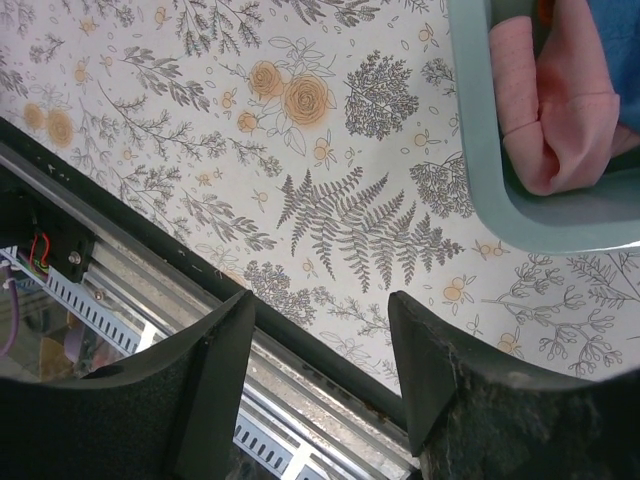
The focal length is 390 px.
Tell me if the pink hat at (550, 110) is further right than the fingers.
yes
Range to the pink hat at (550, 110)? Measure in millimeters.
About 177 millimetres from the camera.
